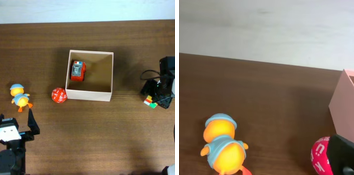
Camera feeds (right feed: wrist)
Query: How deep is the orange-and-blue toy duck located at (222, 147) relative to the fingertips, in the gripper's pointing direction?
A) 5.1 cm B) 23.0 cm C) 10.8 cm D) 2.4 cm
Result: C)
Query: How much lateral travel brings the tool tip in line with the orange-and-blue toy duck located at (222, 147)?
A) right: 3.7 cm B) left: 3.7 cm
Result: B)
